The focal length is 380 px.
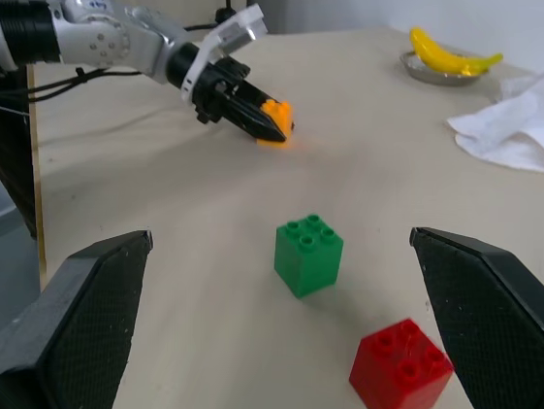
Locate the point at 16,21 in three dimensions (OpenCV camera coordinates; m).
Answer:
(-0.207, -0.148, 0.308)

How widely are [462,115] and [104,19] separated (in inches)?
17.54

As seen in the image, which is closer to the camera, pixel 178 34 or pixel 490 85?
pixel 178 34

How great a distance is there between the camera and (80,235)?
0.958 ft

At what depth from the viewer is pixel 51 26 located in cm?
32.0

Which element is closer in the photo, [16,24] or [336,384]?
[336,384]

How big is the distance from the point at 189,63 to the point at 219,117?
0.059 metres

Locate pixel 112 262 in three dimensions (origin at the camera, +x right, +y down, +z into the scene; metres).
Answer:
(-0.032, 0.012, 0.078)

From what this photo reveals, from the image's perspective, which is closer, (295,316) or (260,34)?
(295,316)

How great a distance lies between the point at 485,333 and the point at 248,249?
22.4 centimetres

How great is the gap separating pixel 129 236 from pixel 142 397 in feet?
0.460

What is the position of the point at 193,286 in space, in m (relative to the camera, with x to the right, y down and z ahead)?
(-0.053, 0.055, 0.258)

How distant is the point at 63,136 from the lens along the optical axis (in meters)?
0.417

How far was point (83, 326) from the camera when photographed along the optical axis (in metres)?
0.064

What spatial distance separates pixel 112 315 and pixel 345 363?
170 millimetres

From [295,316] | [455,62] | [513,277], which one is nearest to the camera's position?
[513,277]

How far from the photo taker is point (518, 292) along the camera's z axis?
66 mm

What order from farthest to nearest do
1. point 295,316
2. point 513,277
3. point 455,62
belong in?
point 455,62
point 295,316
point 513,277

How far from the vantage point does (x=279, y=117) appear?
0.401m

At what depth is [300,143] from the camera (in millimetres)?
430

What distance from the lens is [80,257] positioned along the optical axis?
0.075 metres

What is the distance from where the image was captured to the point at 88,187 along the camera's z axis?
343 millimetres

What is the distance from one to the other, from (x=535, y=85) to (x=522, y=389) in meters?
0.518
